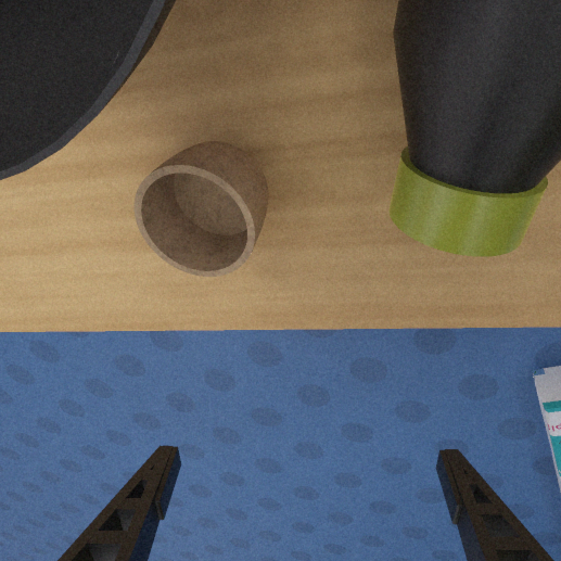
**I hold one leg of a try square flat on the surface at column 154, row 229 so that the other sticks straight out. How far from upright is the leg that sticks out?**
89 deg

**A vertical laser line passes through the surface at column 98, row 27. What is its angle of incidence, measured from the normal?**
59 deg

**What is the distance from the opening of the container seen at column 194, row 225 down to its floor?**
2 cm

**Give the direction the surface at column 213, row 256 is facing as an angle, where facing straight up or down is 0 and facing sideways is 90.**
88 deg

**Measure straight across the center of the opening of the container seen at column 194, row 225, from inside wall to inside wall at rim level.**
3 cm

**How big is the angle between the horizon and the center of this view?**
52 deg

